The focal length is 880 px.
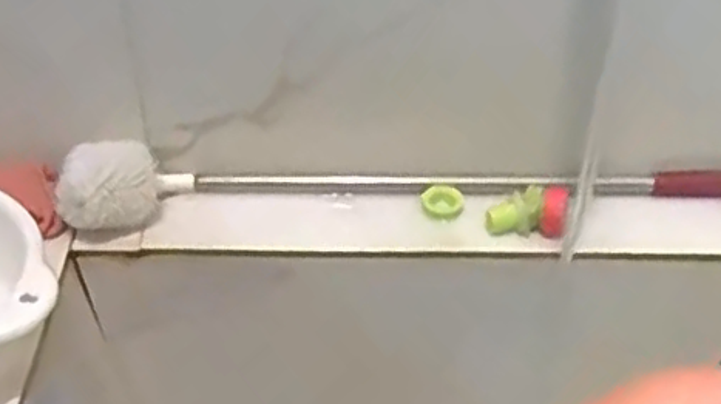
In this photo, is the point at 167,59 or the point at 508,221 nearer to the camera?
the point at 508,221

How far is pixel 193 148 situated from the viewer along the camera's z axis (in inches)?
30.92

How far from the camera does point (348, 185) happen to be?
0.805 meters

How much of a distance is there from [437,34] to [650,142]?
0.216m

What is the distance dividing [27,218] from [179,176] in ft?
0.478

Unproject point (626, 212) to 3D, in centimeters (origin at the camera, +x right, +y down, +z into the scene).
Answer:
(23.8, 0.9, 80.3)

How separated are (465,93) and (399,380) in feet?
1.815

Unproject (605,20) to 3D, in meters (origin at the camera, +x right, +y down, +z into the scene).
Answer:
(0.197, -0.146, 0.725)

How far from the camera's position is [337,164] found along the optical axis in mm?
800

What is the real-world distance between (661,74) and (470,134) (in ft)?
0.542

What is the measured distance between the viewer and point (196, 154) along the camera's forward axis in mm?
790

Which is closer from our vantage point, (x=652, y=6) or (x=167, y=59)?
(x=652, y=6)

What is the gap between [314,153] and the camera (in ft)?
2.601

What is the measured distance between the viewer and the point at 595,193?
0.795 m

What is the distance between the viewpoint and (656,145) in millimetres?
781

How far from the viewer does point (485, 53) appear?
2.416 feet

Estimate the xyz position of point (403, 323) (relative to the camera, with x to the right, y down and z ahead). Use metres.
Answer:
(0.056, 0.159, 1.154)

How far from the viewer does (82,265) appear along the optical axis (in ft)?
2.513

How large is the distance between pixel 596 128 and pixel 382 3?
0.221 metres

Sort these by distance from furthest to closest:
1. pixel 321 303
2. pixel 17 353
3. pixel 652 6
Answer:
1. pixel 321 303
2. pixel 652 6
3. pixel 17 353

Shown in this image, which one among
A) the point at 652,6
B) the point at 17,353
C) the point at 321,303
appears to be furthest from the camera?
the point at 321,303

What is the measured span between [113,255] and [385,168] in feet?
0.822

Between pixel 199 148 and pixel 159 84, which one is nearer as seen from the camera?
pixel 199 148
